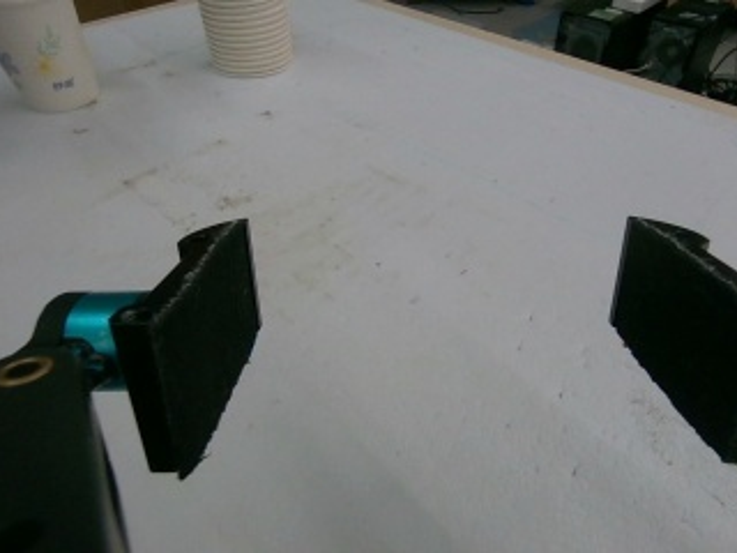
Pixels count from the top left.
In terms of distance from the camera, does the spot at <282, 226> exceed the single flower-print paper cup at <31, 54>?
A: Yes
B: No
B
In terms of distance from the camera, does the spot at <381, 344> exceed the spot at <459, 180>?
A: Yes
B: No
B
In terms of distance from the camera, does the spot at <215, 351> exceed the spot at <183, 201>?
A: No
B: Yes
A
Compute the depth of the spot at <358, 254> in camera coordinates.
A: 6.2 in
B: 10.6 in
B
